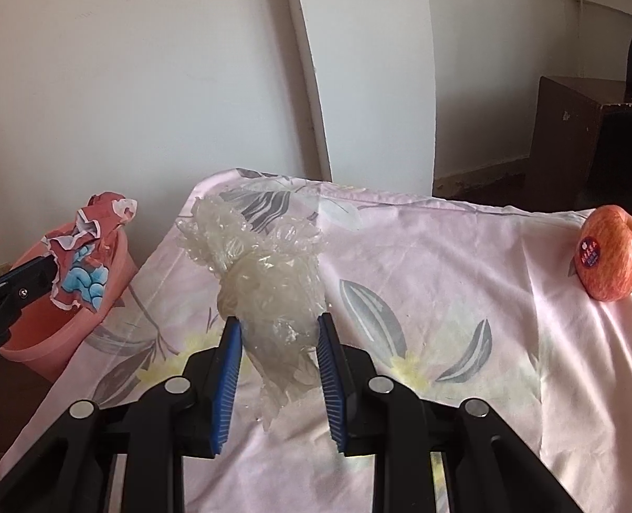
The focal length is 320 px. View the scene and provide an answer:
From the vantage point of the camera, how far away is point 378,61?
0.54 metres

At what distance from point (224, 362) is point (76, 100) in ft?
2.39

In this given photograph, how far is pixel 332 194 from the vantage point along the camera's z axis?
341 millimetres

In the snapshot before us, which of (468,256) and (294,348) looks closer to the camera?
(294,348)

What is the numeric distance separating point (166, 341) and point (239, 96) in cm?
56.4

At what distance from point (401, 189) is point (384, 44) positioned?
354 millimetres

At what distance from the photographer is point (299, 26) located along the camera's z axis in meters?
0.51

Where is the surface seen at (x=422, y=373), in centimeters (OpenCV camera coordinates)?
(7.6, 8.2, 20.9)

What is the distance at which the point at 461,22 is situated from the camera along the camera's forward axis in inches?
28.23

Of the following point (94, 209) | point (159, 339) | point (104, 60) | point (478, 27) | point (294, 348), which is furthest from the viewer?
point (478, 27)

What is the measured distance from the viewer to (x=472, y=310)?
0.778 ft

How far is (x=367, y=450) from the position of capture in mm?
71

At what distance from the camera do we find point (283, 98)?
65.3cm

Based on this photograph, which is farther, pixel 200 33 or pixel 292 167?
pixel 292 167

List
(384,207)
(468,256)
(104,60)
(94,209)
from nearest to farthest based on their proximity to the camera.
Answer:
(94,209), (468,256), (384,207), (104,60)

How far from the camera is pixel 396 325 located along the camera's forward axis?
240 millimetres

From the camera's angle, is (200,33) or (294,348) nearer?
(294,348)

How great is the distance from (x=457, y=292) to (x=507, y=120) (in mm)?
1115

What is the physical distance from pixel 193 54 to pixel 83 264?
0.57 metres

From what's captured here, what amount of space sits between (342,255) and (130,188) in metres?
0.62

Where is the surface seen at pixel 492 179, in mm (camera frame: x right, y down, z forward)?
(719, -297, 1142)

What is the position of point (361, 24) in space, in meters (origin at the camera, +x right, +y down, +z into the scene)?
(0.099, -0.427, 0.486)

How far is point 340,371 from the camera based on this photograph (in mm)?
89
